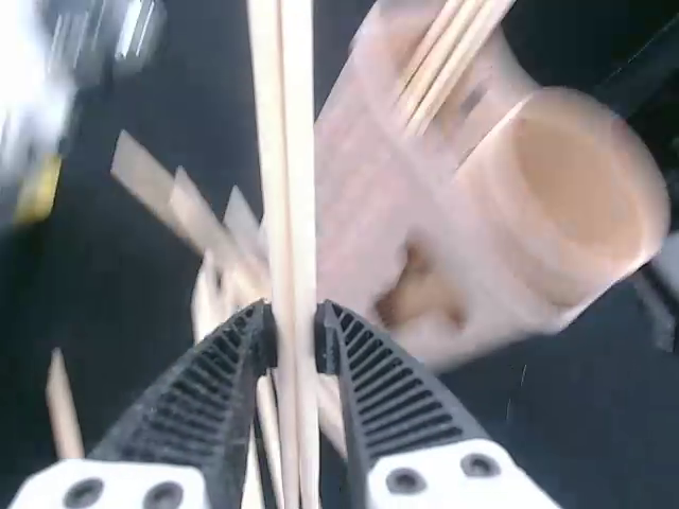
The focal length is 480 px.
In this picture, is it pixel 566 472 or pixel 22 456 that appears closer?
pixel 22 456

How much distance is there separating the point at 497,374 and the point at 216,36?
320 millimetres

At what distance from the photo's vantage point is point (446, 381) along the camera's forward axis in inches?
12.67

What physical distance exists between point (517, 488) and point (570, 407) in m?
0.326

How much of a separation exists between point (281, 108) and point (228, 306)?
0.196m

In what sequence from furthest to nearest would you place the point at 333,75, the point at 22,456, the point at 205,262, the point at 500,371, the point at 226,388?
the point at 333,75 → the point at 500,371 → the point at 205,262 → the point at 22,456 → the point at 226,388

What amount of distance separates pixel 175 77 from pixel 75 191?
4.27 inches

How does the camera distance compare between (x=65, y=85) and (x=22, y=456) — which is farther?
(x=65, y=85)

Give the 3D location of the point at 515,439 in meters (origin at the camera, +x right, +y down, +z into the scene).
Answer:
(0.122, 0.128, 0.324)

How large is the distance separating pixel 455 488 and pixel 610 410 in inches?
14.23

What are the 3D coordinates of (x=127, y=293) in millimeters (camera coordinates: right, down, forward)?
(-114, 25, 269)

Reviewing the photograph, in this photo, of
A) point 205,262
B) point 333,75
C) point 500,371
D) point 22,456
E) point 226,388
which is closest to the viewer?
point 226,388

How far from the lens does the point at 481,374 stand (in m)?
0.334

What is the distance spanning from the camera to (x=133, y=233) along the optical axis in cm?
28.2

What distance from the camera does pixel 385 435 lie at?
0.086m

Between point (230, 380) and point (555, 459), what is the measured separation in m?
0.311

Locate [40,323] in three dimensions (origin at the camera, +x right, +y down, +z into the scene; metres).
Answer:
(-0.150, 0.039, 0.248)

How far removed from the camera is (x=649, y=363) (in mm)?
403

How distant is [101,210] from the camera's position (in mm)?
281

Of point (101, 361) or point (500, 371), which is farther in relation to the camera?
point (500, 371)

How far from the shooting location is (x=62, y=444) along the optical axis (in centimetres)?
23.1

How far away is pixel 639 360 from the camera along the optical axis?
0.399 metres

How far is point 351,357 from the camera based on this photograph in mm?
110
